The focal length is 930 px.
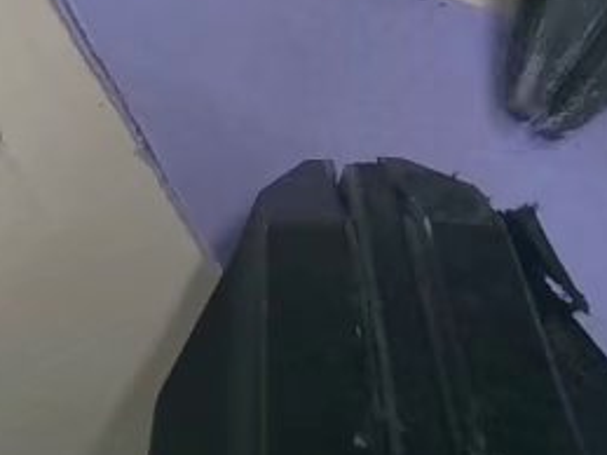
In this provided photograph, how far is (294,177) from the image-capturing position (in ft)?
0.283

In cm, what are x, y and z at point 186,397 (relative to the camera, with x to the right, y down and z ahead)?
(-0.9, 1.2, 6.9)

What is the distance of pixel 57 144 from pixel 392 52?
0.133 ft

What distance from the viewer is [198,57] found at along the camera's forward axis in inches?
4.01

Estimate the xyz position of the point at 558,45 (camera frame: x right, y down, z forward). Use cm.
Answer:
(2.8, -2.0, 10.2)

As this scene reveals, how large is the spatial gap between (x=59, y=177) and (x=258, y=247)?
3.1 centimetres

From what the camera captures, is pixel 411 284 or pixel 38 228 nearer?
pixel 411 284

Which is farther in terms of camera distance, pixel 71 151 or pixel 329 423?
pixel 71 151

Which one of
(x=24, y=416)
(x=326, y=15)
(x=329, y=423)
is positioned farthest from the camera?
(x=326, y=15)

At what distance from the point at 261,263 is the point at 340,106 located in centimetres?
3.8

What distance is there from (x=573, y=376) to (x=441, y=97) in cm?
4.9

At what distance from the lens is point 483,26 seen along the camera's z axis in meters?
0.114

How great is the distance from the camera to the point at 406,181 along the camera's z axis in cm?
8.1

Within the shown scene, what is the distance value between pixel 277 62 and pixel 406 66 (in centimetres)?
1.6

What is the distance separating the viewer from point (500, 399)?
0.062 m

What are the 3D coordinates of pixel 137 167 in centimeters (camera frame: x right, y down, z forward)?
(-1.7, -0.6, 9.7)

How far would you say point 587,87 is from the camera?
0.334 feet

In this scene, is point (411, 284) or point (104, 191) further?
point (104, 191)

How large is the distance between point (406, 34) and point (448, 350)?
2.20 inches

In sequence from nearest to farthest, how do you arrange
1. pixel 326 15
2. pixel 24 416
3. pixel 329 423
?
pixel 329 423 → pixel 24 416 → pixel 326 15

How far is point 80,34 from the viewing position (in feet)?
0.328

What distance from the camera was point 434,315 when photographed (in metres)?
0.067

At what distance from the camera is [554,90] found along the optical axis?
4.13 inches
